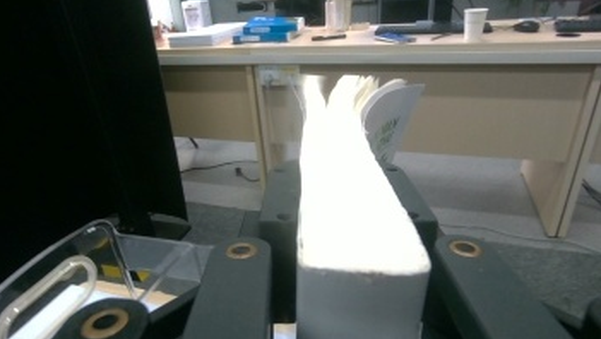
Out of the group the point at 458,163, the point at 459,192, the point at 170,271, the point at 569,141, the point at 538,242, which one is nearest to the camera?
the point at 170,271

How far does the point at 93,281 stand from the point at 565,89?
1402 mm

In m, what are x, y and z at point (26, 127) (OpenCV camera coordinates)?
(-0.856, -0.131, 1.151)

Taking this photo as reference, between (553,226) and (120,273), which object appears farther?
(553,226)

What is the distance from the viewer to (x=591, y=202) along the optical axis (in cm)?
162.5

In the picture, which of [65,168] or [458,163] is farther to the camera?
[458,163]

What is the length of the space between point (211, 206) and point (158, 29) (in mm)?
915

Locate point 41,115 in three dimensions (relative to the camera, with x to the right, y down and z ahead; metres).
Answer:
(-0.834, -0.174, 1.188)

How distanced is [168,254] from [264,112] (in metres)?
1.280

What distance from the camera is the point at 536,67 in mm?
1184

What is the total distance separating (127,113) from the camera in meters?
1.271

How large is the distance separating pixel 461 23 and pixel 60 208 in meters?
1.702

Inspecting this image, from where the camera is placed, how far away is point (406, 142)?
1450 millimetres

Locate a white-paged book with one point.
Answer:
(357,216)

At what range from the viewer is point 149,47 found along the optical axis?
3.808ft

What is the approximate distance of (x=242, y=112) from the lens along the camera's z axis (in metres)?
1.608

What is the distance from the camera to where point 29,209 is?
1.209 metres

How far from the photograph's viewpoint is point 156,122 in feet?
4.200
